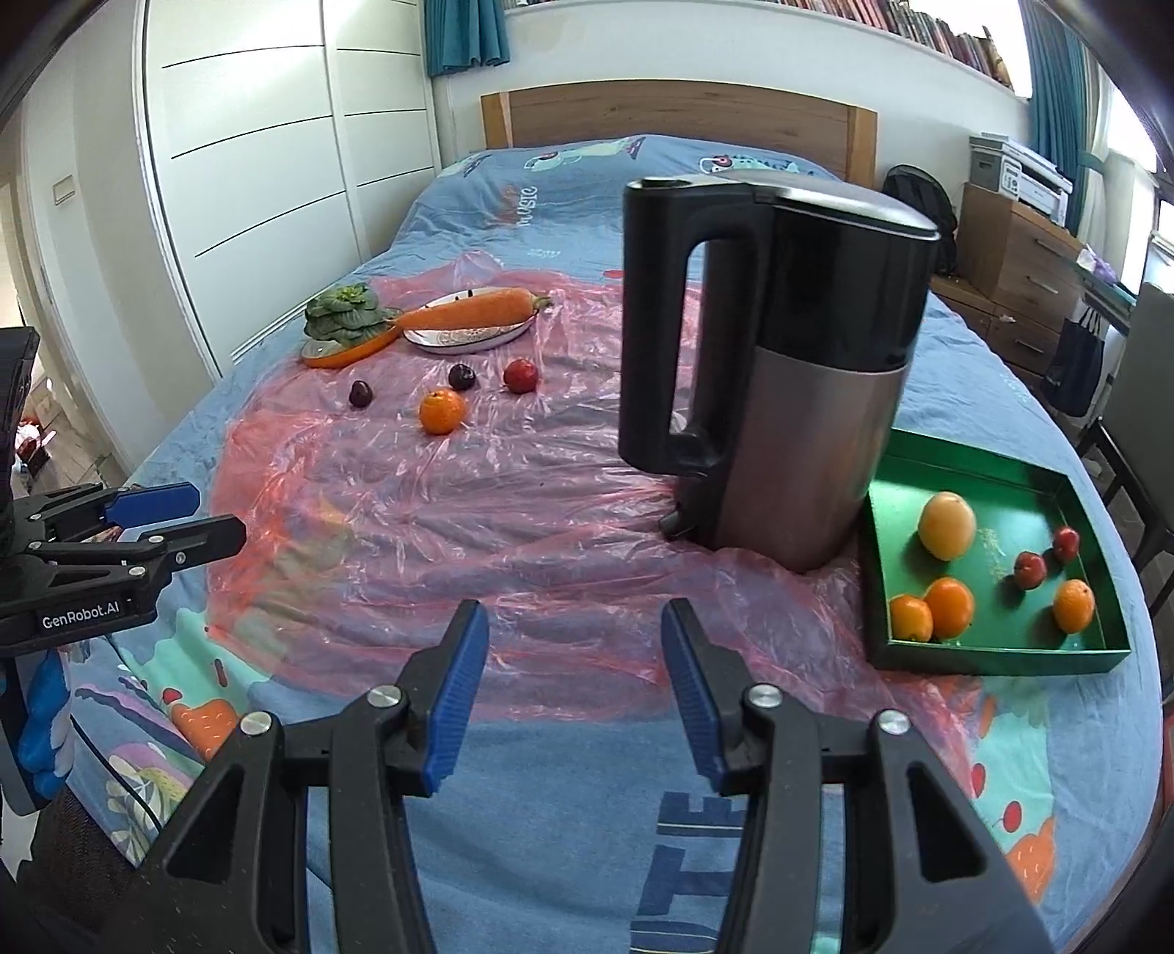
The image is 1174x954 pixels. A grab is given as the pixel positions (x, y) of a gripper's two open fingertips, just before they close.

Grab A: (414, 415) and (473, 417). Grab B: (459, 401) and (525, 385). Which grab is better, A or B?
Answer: A

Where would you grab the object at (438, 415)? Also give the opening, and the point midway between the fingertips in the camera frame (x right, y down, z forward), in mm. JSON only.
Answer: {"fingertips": [[409, 424], [477, 405]], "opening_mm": 68, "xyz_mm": [-123, -74, 415]}

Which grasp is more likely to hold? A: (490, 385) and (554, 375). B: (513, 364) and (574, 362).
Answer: A

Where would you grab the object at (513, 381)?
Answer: [[490, 382], [555, 375]]

